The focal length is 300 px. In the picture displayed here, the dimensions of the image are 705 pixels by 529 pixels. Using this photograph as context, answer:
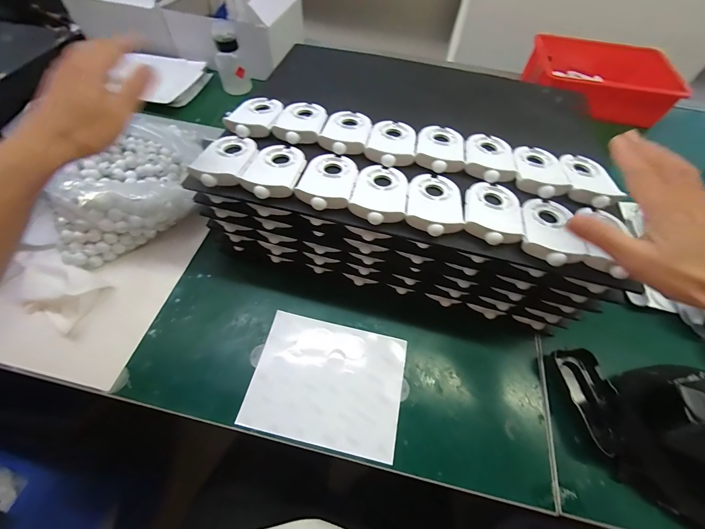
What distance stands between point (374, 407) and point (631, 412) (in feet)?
0.914

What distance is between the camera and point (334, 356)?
0.371 m

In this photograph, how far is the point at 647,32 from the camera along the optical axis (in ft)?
3.872

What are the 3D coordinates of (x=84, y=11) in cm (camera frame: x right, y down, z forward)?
(-62.6, -59.0, 70.1)

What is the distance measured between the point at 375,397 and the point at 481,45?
1.894 metres

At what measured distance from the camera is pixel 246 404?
1.097 feet

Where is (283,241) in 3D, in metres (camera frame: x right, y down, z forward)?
(-0.088, -0.029, 0.382)

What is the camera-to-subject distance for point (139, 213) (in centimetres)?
39.6

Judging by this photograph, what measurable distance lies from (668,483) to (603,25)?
1758 mm

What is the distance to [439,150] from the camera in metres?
0.369

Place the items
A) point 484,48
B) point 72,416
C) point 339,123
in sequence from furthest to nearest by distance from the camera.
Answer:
point 484,48
point 72,416
point 339,123

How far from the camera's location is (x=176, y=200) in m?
0.413

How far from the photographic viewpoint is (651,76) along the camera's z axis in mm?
692

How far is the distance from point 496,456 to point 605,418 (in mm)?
139

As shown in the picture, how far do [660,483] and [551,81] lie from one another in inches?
29.22

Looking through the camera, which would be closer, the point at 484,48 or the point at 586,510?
the point at 586,510

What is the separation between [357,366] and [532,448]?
0.692 ft

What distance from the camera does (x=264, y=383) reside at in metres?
0.349

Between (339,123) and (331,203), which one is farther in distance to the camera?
(339,123)

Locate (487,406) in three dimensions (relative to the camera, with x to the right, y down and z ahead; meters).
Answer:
(0.158, 0.166, 0.352)

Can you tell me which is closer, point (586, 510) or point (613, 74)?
point (586, 510)

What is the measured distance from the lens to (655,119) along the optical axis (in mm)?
687

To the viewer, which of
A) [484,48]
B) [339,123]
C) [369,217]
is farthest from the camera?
[484,48]
